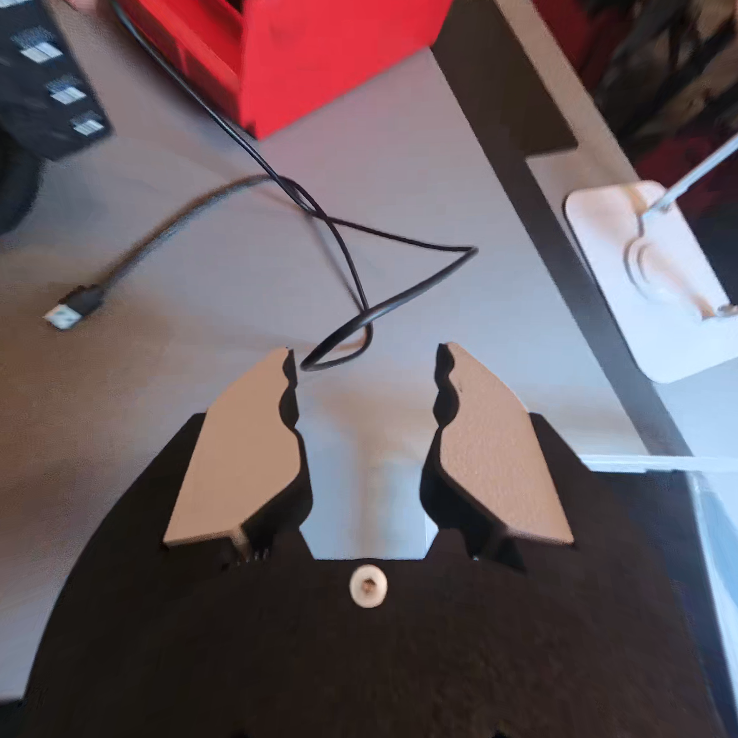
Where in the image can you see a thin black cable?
[399, 296]

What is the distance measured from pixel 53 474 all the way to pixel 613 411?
0.442 m

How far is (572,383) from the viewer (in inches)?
11.48

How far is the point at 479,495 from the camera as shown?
68mm

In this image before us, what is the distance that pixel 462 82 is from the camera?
360 millimetres

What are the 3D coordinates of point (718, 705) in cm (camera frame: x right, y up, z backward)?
(19.3, -18.6, -17.1)

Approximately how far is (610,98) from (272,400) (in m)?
2.457

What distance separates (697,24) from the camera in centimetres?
164.4

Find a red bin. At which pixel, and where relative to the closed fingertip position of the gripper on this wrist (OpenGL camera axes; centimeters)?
[319, 59], offset (-4.0, 25.0, -11.5)

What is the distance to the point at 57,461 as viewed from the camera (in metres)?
0.196

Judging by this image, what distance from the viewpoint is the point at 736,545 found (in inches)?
11.02

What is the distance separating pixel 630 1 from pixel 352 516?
7.549 feet

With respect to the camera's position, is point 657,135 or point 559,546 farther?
point 657,135

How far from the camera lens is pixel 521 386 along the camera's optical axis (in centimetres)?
28.0

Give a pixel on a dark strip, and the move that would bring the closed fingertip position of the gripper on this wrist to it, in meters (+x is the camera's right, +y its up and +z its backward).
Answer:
[559,248], offset (0.203, 0.120, -0.185)

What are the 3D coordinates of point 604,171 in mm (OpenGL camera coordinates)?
(284, 238, -374)

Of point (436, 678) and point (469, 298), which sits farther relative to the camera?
point (469, 298)

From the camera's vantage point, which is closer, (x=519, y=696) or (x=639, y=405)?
(x=519, y=696)

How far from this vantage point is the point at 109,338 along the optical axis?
220 mm

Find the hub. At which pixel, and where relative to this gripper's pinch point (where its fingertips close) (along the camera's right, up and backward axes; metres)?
[52, 79], offset (-0.140, 0.120, 0.007)

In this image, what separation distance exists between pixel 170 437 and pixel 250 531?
18.8cm
